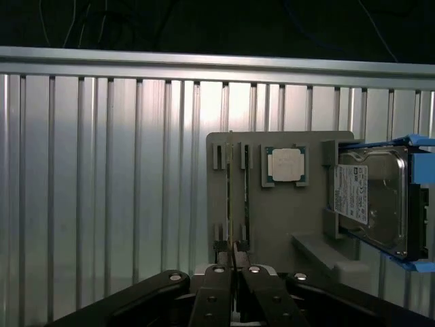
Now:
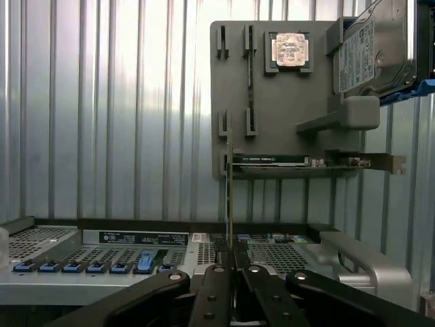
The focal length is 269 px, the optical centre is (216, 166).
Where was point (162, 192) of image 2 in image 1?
hidden
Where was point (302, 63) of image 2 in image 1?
[298, 178]
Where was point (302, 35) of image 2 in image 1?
[298, 150]
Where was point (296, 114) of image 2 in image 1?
[292, 225]
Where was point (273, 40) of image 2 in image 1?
[269, 155]
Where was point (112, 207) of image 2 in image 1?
hidden
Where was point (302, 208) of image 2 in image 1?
hidden
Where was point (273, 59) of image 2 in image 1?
[269, 174]
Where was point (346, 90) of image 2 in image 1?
[341, 213]
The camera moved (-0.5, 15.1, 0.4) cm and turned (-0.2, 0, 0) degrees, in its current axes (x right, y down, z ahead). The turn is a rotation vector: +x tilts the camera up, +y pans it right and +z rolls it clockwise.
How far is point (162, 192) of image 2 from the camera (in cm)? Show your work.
In image 1: hidden, so can't triangulate
Estimated depth ≈ 37.1 cm
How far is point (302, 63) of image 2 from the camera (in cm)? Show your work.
In image 1: (298, 178)
Lens distortion: small
Corrected for the turn = (298, 178) rotated by (0.2, 0, 0) degrees = (298, 177)
Disparity in y = 177 − 63 = 114 px
Pixels from centre = 177 − 166 = 11 px
Depth = (focal length × move down − pixels from centre × move ahead) ÷ disparity = (269 × 15.1 − 11 × 0.4) ÷ 114 = (4061.9 − 4.4) ÷ 114 = 4057.5 ÷ 114 = 35.6 cm
